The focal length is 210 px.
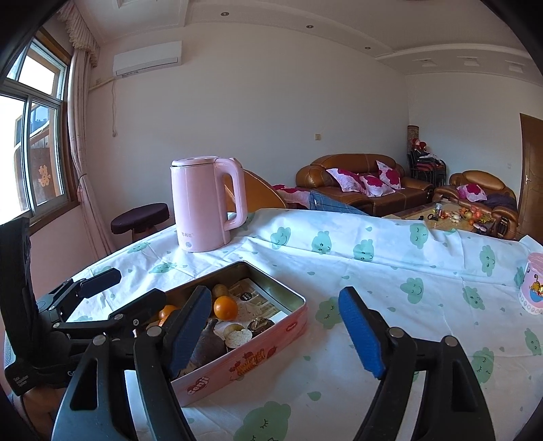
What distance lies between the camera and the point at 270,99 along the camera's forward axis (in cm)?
218.6

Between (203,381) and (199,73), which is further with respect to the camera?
(199,73)

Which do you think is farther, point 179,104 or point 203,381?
point 179,104

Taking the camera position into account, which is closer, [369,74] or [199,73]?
[199,73]

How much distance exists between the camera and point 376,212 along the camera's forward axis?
206.2 centimetres

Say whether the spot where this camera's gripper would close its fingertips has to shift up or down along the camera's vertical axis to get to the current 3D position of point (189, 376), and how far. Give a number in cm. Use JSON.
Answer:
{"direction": "down", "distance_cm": 9.3}

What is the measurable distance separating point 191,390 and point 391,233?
42.2 centimetres

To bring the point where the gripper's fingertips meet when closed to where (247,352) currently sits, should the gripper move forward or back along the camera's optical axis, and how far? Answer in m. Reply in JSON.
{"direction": "forward", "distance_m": 0.056}

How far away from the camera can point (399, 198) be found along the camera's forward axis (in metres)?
2.237

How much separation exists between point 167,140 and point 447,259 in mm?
2417

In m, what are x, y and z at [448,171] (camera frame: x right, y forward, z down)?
(3.336, 2.800, -1.190)

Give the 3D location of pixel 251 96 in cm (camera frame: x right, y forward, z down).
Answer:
(-26.7, 208.4, -163.9)

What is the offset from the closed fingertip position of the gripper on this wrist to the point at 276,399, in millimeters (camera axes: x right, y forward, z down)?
(2, 32, 130)

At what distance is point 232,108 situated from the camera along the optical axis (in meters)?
2.054

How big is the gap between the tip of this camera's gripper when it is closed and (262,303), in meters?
0.188

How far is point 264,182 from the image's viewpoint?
1.329 meters

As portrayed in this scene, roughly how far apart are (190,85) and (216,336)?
2.514 meters

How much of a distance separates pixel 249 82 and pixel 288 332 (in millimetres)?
2646

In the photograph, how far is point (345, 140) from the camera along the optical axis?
2.795 metres

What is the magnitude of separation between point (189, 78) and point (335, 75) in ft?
6.910

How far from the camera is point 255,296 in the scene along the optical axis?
32.0 centimetres

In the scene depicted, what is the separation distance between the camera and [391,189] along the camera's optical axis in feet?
7.702

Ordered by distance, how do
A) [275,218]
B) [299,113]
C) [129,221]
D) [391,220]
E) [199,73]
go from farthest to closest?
[299,113] → [199,73] → [129,221] → [275,218] → [391,220]

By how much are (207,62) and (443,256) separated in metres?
2.720

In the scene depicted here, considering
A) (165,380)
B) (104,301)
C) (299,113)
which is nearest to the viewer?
(165,380)

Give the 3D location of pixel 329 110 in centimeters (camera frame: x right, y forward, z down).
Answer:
(78.6, 253.6, -176.6)

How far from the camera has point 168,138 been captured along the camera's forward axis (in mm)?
1880
